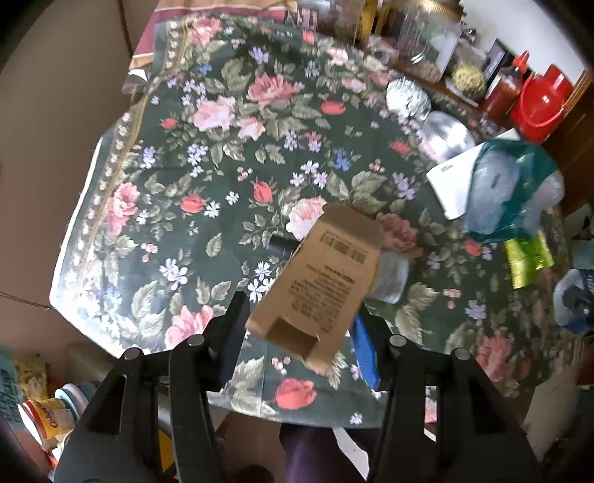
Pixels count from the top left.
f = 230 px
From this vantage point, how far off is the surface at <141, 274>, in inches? about 6.2 inches
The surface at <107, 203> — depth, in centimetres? about 17.8 centimetres
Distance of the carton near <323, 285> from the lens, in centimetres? about 8.8 centimetres
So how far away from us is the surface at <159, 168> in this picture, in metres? about 0.190 metres
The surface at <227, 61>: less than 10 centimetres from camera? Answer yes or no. no
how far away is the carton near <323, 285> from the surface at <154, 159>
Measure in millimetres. about 216 millimetres
